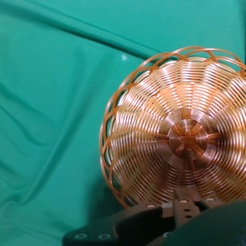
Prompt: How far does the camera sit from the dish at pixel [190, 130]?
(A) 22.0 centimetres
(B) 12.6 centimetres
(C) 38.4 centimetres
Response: C

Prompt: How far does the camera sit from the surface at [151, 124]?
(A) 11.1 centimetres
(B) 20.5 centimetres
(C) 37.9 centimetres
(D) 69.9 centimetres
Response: C

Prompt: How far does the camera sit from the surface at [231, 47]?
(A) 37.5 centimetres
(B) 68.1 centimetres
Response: A

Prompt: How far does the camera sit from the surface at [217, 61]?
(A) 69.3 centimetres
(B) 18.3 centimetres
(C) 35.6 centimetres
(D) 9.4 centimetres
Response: C

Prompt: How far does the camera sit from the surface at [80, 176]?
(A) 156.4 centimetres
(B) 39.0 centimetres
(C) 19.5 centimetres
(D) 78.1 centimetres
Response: B

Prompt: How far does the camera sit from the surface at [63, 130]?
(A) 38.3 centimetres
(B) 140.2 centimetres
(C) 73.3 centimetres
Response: A

